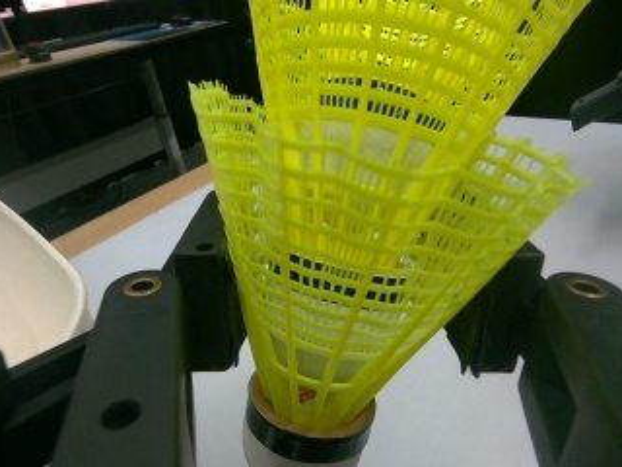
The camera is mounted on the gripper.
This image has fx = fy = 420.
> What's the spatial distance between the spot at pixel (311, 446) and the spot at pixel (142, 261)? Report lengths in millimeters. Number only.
326
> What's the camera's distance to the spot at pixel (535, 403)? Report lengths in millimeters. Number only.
79
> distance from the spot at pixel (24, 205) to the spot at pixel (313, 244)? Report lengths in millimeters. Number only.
1814
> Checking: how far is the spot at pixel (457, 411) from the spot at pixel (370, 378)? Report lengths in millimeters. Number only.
166
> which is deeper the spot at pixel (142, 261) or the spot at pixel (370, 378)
spot at pixel (142, 261)
